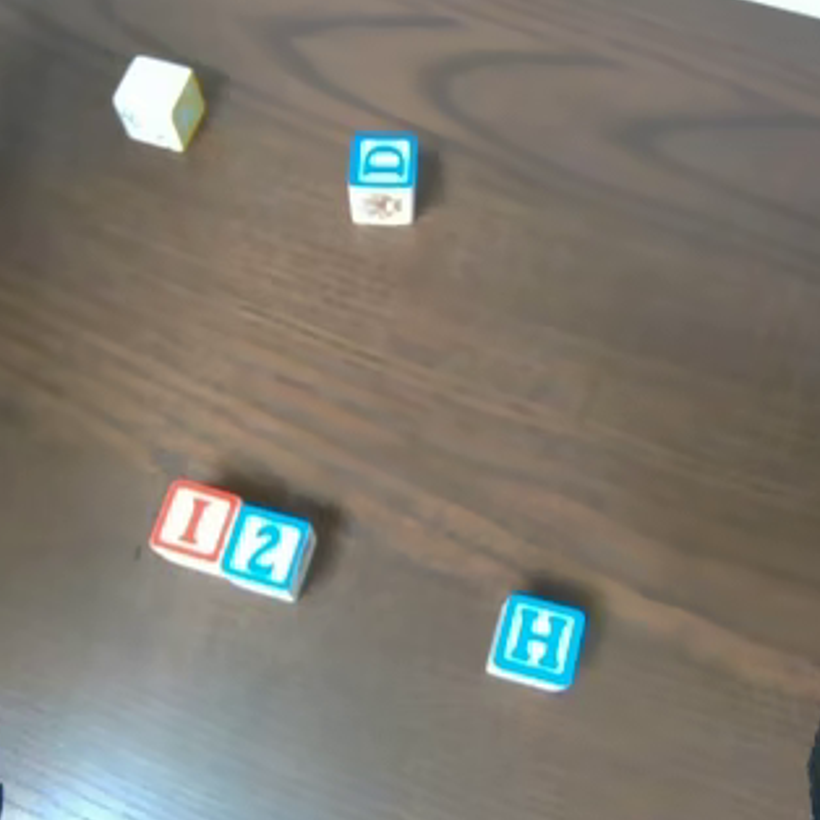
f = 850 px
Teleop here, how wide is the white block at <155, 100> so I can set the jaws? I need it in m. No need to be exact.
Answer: 0.04 m
